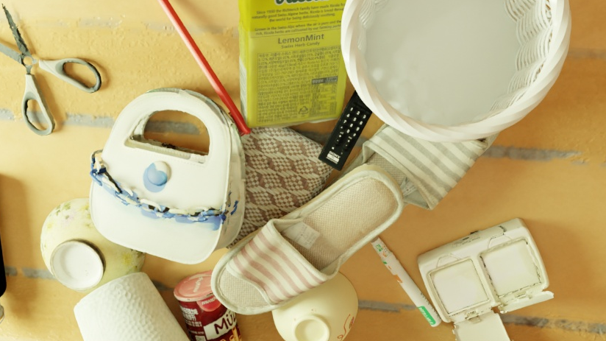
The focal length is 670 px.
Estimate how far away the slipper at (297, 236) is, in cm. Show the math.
Opposite edges: (217, 299), (399, 187)
True size parallel to the image plane ≈ 25.3 cm
Size in the image = sqrt((399 - 217)^2 + (299 - 187)^2) = 214 px
Distance from the camera = focal length * true size / size in the image = 670 * 25.3 / 214 = 79.2 cm
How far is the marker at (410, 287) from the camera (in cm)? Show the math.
Opposite edges: (374, 240), (438, 325)
True size parallel to the image plane ≈ 13.8 cm
Size in the image = sqrt((438 - 374)^2 + (325 - 240)^2) = 106 px
Distance from the camera = focal length * true size / size in the image = 670 * 13.8 / 106 = 87.2 cm
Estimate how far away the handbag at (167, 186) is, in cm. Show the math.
Opposite edges: (174, 87), (174, 262)
True size parallel to the image plane ≈ 20.7 cm
Size in the image = 262 - 87 = 175 px
Distance from the camera = focal length * true size / size in the image = 670 * 20.7 / 175 = 79.3 cm
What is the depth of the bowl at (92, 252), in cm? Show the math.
Opposite edges: (58, 205), (128, 274)
True size parallel to the image plane ≈ 13.0 cm
Size in the image = sqrt((128 - 58)^2 + (274 - 205)^2) = 98 px
Distance from the camera = focal length * true size / size in the image = 670 * 13.0 / 98 = 88.9 cm
